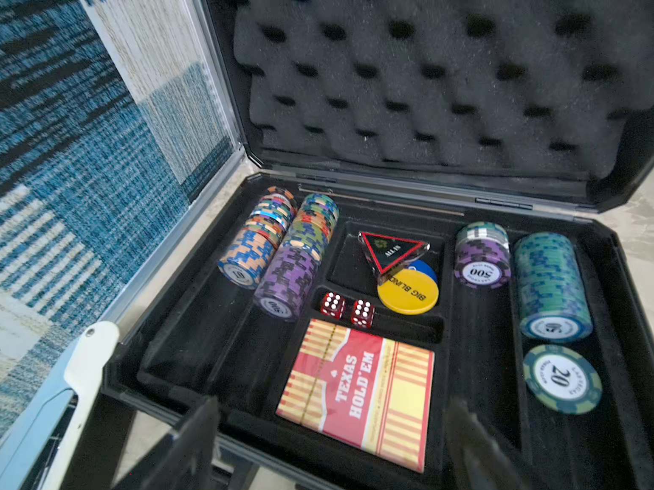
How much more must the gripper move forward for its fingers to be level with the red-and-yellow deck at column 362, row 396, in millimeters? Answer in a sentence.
Depth-wise, along the approach, the red-and-yellow deck at column 362, row 396 lies in front of the fingers by 60 millimeters.
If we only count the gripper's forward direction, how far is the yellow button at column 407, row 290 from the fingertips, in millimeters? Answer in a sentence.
The along-axis distance from the fingertips to the yellow button at column 407, row 290 works out to 123 millimeters.
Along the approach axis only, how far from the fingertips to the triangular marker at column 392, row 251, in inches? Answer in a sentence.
The forward distance from the fingertips along the approach axis to the triangular marker at column 392, row 251 is 6.3 inches.
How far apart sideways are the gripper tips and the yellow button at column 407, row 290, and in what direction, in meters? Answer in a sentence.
The TCP must translate sideways to align with the yellow button at column 407, row 290, by 0.057 meters right.
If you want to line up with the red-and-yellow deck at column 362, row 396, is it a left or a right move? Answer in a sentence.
In this image, the red-and-yellow deck at column 362, row 396 sits on the gripper's right.
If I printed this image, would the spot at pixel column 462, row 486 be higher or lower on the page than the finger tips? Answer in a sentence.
In the image, the spot at pixel column 462, row 486 appears lower than the finger tips.
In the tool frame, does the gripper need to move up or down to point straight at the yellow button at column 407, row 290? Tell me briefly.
It's down.
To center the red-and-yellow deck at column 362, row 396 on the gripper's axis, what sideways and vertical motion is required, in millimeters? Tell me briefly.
Move the gripper 17 millimeters right and 73 millimeters down.
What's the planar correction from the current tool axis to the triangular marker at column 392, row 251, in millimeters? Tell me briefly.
It's 50 millimeters right and 27 millimeters down.
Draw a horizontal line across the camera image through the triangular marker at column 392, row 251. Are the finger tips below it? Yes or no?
Yes.
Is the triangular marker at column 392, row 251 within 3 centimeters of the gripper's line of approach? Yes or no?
No.
